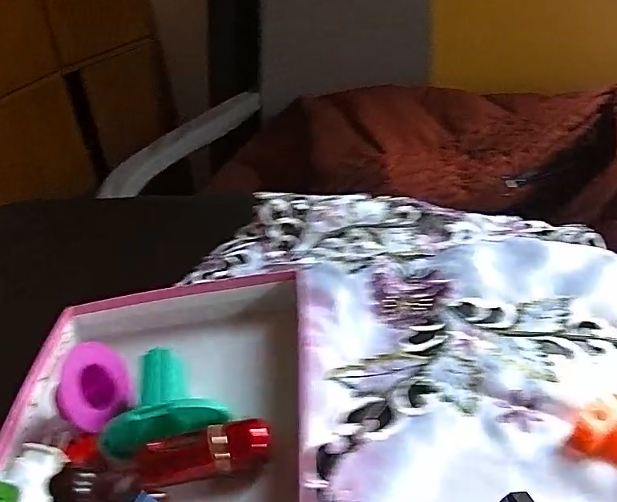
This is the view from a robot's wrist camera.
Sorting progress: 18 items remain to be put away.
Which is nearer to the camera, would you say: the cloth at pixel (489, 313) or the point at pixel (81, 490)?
The point at pixel (81, 490)
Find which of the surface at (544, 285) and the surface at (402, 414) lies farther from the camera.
The surface at (544, 285)
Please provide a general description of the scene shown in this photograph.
An open box with a pink rim holds several colourful items, including a purple ring-shaped piece, a green piece with a wide brim and a shiny red cylindrical item. Beside it lies a pale cloth with a floral pattern, with an orange object near the right edge. Reddish-brown fabric and brown panels are visible in the background.
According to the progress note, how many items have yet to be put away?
There are 18 items yet to be put away.
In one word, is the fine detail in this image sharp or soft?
Soft
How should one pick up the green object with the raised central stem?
It should be grasped gently by its raised central stem.
